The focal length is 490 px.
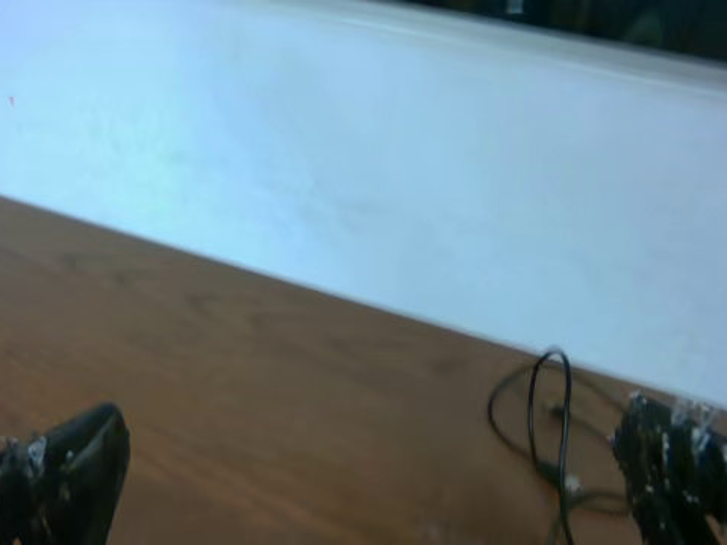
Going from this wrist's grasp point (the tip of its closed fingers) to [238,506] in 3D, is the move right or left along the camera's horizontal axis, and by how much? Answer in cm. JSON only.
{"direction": "left", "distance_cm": 10.5}

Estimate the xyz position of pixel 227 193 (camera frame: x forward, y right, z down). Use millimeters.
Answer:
(679, -187, -110)

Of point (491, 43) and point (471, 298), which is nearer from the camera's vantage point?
point (491, 43)

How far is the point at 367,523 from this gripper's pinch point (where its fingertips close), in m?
0.369

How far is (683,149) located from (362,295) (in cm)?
42.0

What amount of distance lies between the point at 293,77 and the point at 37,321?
0.413 meters

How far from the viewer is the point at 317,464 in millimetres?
460

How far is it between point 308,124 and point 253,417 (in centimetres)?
35.0

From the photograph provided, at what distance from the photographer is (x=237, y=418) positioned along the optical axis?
491 millimetres

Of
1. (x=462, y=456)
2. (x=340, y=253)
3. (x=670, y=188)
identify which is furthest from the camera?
(x=340, y=253)

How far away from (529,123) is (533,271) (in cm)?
18.4

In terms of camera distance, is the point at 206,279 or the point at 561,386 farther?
the point at 206,279

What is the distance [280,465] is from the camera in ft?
1.484

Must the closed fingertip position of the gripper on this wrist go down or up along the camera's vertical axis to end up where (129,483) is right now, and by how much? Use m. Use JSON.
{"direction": "down", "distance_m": 0.144}

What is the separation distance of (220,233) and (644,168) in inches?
21.63

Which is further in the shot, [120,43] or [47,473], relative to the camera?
[120,43]

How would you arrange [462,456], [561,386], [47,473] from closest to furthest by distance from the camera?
[47,473] → [462,456] → [561,386]

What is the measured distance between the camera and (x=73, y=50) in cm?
64.3

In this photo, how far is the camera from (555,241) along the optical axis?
0.597 metres

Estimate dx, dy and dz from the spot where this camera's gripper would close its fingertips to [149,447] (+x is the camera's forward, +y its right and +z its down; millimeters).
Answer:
(351, -195, 125)

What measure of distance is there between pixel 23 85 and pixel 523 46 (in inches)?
26.50

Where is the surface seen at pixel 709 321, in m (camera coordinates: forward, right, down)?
(0.593, 0.420, 0.060)

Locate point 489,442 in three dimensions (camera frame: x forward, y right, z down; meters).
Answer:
(0.517, 0.133, 0.179)

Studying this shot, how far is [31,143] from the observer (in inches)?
28.64

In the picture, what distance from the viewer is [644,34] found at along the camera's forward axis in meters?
0.500

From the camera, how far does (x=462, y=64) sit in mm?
536

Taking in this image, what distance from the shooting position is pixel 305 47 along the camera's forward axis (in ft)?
1.863
